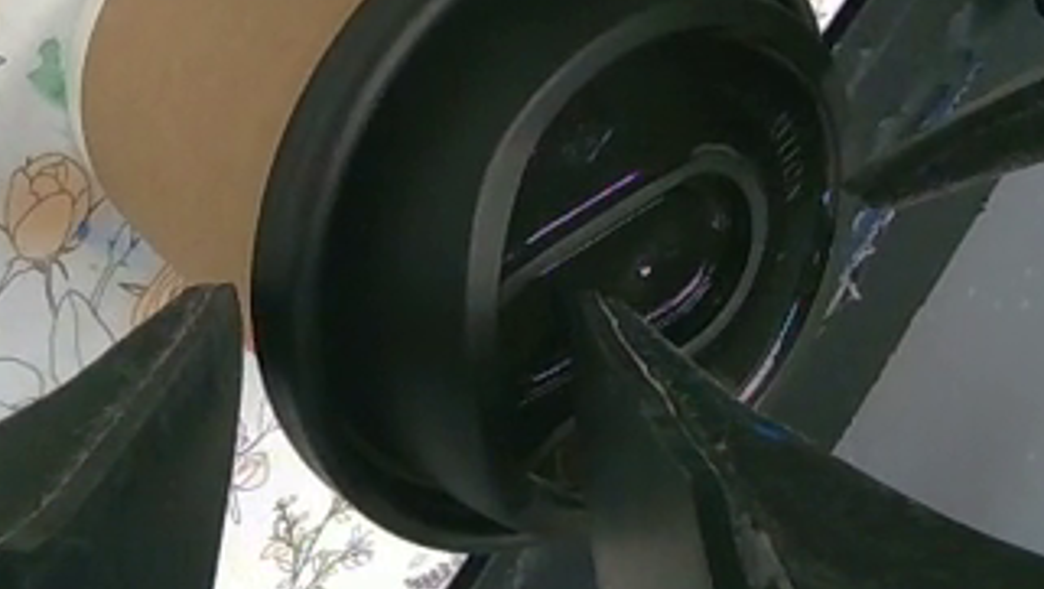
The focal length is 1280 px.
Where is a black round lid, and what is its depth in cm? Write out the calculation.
Location: (577, 99)
Opposite edges: (270, 391), (808, 14)
Size in the image = √((808 − 270)² + (391 − 14)²) = 657 px
True size ≈ 7.7 cm
Distance = focal length × true size ÷ size in the image = 1280 × 7.7 ÷ 657 = 15.0 cm
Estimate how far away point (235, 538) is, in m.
0.27
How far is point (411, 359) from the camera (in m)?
0.14
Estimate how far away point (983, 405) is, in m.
0.50
